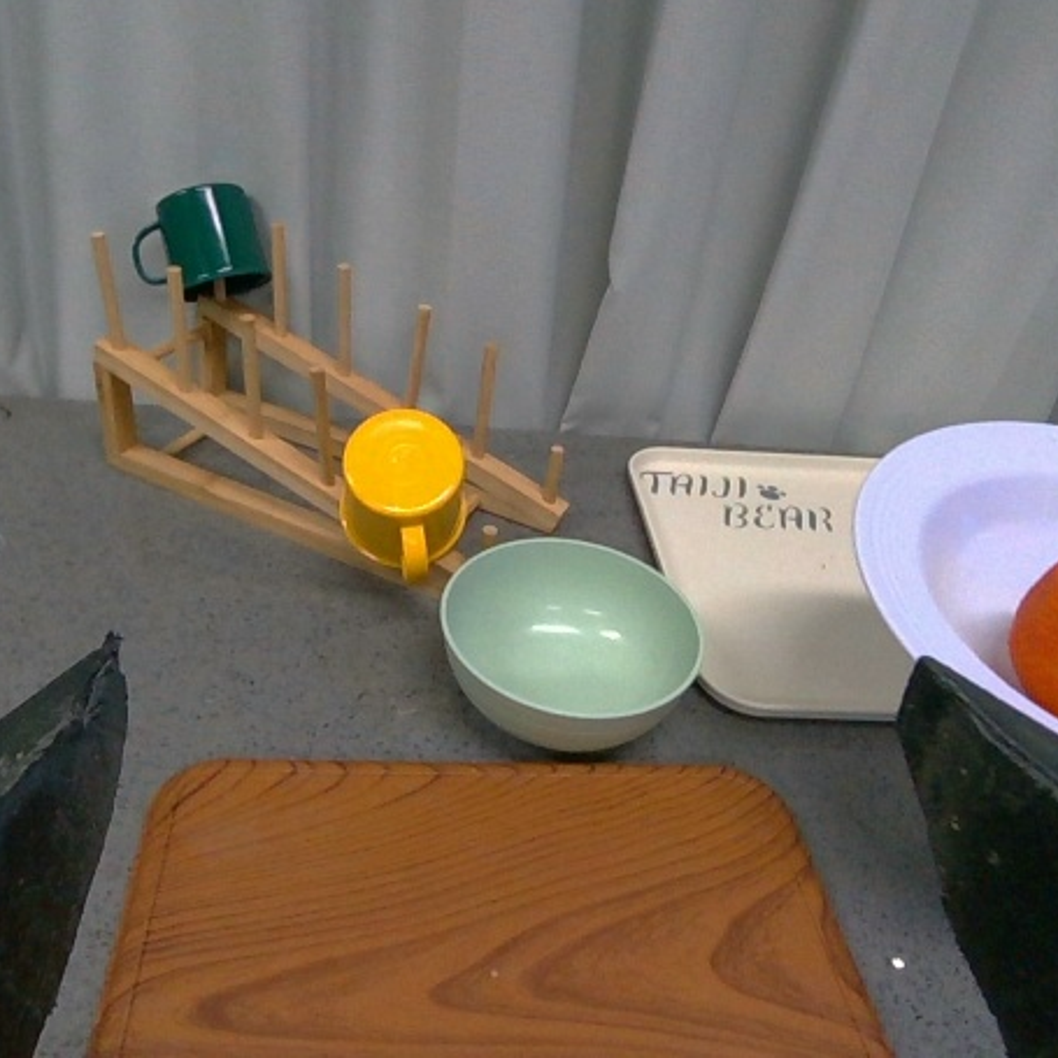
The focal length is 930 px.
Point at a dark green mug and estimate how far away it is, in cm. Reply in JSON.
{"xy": [215, 231], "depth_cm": 65.8}
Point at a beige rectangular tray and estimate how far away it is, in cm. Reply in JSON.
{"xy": [770, 582], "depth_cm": 61.7}
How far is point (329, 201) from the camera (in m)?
0.69
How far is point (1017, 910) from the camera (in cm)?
8.1
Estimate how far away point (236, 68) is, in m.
0.64
